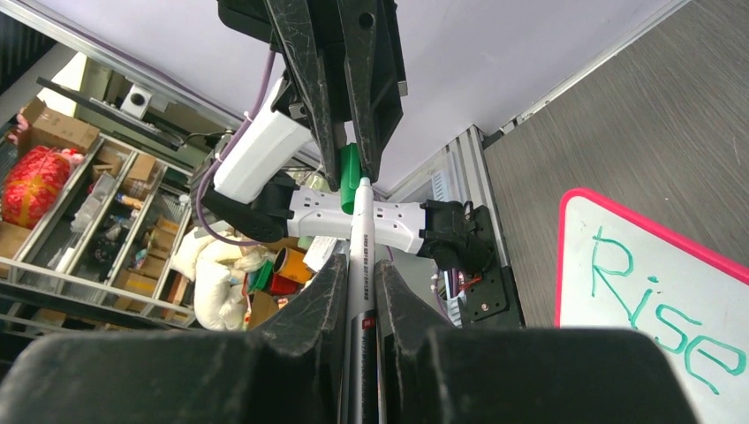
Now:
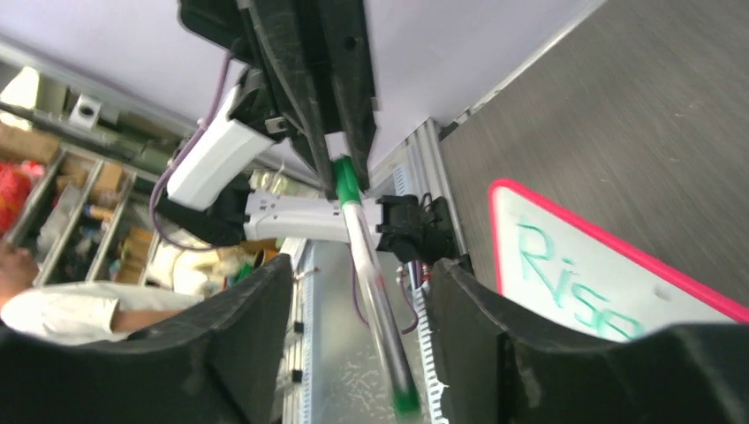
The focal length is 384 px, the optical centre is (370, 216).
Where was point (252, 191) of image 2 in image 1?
[296, 187]
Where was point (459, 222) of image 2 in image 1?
[501, 232]
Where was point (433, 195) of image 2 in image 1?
[474, 203]
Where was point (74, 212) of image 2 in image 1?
[107, 199]
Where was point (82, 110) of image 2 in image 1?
[133, 99]
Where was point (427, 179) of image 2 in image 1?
[468, 187]
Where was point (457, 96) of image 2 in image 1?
[504, 105]
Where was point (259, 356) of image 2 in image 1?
on the gripper
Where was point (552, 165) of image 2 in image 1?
[608, 180]
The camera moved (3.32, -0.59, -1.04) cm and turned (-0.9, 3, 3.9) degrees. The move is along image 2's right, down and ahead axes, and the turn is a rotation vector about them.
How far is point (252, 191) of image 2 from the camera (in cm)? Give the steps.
In image 1: (296, 187)
Lens distortion: small
Without the rotation = (296, 187) rotated by (0.9, -3, -3.9) degrees = (273, 186)
Parallax in x = 273 - 252 = 21 px
Pixels from centre = 273 - 370 = -97 px
Depth = (focal length · move right - pixels from centre · move ahead) / parallax = (384 · 3.32 - (-97) · (-1.04)) / 21 = (1274.88 - 100.88) / 21 = 1174 / 21 = 55.9 cm
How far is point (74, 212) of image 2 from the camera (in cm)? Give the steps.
In image 1: (107, 199)
Lens distortion: small
Without the rotation = (107, 199) rotated by (0.9, -3, -3.9) degrees = (75, 212)
Parallax in x = 75 - 74 = 1 px, too small to triangulate
Estimated depth ≈ 334.5 cm
